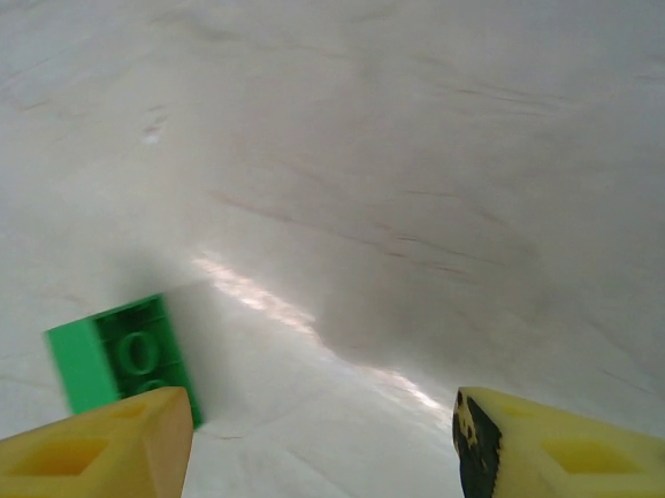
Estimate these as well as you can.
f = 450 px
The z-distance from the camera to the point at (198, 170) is 14.3 centimetres.
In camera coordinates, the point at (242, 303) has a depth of 14.4 centimetres.
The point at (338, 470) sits 14.1 centimetres from the camera.
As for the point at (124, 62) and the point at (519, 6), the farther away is the point at (124, 62).
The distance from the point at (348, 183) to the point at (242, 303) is 5.1 centimetres.
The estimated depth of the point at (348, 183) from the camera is 12.9 centimetres.
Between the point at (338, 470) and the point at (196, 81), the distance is 13.0 centimetres.
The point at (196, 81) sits 13.9 centimetres from the camera.
